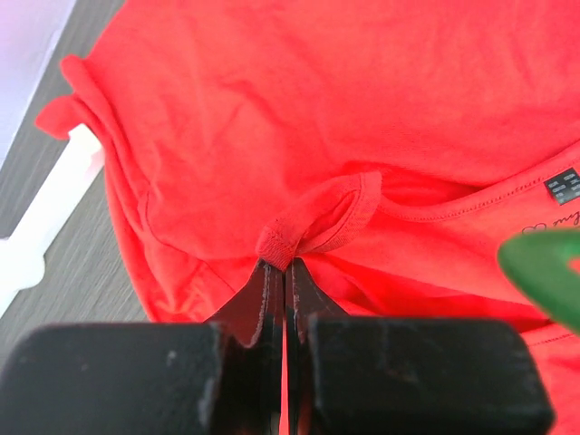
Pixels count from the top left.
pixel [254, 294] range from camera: 9.8 centimetres
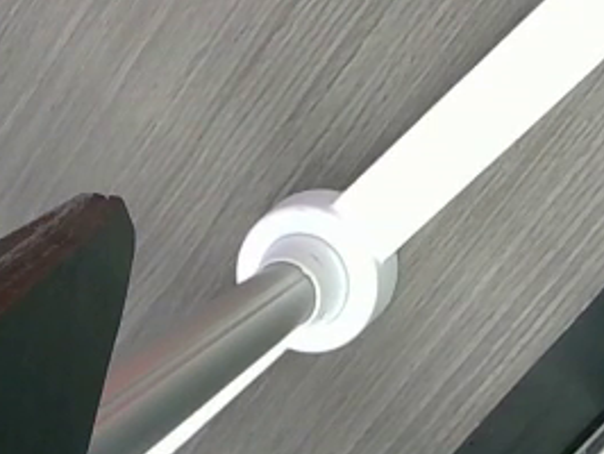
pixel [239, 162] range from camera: 36.7 centimetres
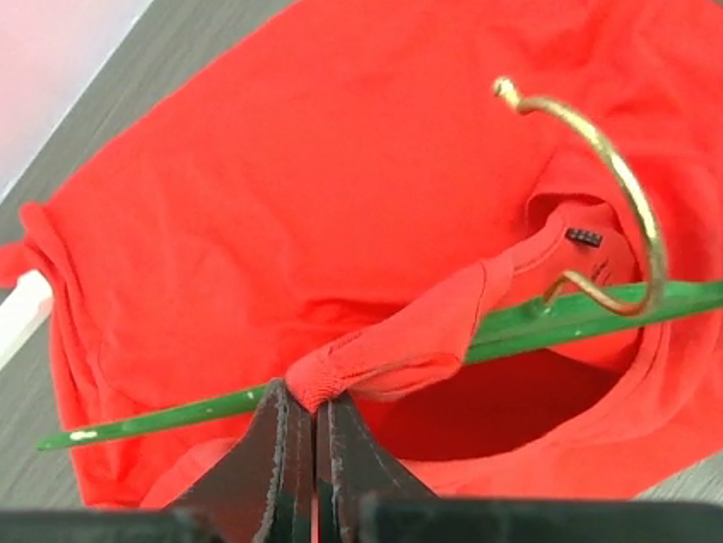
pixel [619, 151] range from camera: 46.6 centimetres
